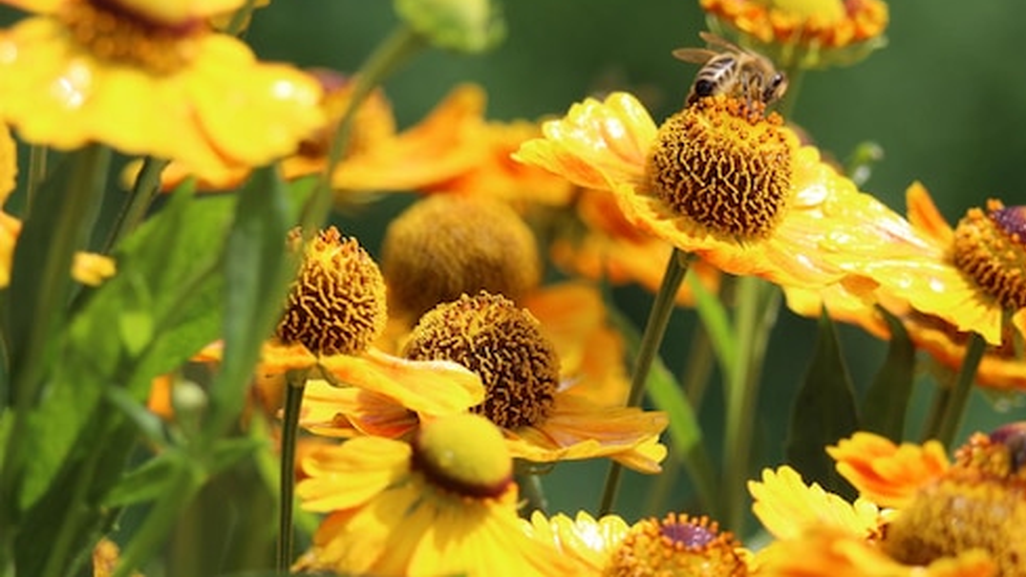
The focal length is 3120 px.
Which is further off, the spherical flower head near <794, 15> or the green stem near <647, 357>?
the spherical flower head

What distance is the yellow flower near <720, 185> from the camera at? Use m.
0.393 m

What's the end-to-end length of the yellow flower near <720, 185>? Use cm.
4.7 cm

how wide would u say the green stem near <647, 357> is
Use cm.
0.2 cm

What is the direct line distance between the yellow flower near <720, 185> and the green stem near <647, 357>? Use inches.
1.5 in

